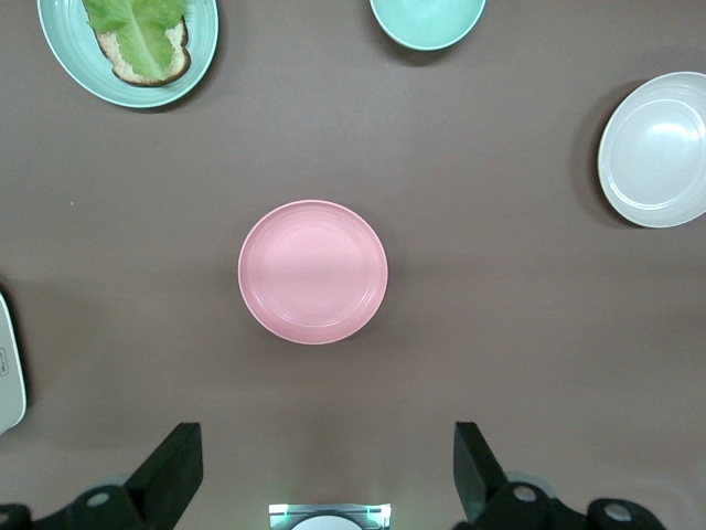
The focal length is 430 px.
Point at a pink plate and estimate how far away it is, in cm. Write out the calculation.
Pixel: (312, 264)
Endpoints: (260, 220), (364, 324)
Size in the image = √((364 - 260)² + (324 - 220)²) = 147 px
True size ≈ 19.6 cm
Distance = focal length × true size / size in the image = 430 × 19.6 / 147 = 57.3 cm
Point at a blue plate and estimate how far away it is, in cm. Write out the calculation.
Pixel: (423, 24)
Endpoints: (380, 25), (474, 25)
Size in the image = 474 - 380 = 94 px
True size ≈ 10.7 cm
Distance = focal length × true size / size in the image = 430 × 10.7 / 94 = 48.9 cm
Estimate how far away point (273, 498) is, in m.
0.67
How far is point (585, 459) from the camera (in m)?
0.68
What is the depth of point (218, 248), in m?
0.57
